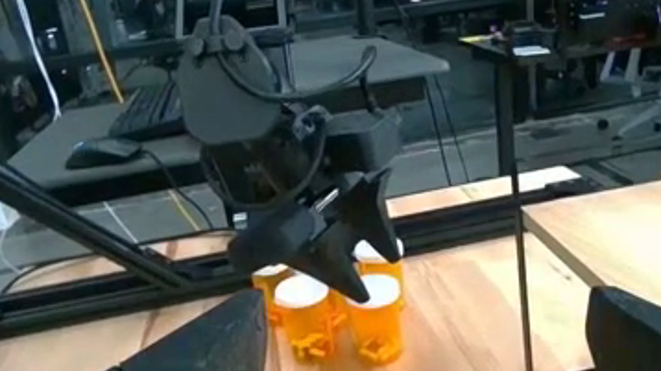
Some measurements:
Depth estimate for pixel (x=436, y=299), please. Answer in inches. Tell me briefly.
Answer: Roughly 22.8 inches from the viewpoint.
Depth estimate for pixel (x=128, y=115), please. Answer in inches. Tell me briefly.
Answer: Roughly 48.1 inches from the viewpoint.
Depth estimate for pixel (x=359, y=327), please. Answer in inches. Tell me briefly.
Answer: Roughly 19.4 inches from the viewpoint.
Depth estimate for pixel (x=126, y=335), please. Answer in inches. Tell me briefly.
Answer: Roughly 23.8 inches from the viewpoint.
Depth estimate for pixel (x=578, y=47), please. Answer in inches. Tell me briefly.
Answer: Roughly 86.5 inches from the viewpoint.
